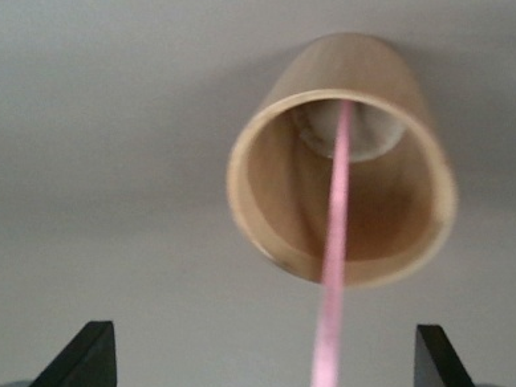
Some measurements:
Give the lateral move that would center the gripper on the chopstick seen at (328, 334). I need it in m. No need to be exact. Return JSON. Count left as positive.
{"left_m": -0.02}
